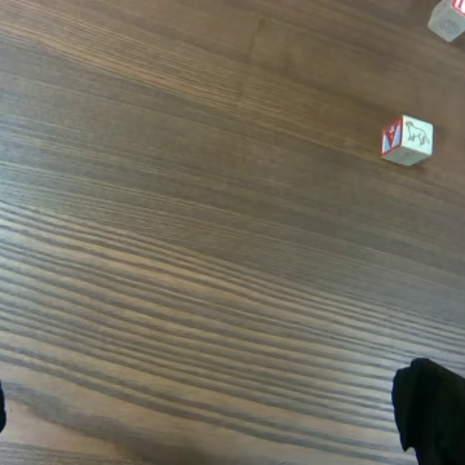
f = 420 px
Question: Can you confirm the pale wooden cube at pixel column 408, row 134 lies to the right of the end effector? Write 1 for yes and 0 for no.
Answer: 1

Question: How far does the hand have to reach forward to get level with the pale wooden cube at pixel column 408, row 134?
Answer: About 27.8 cm.

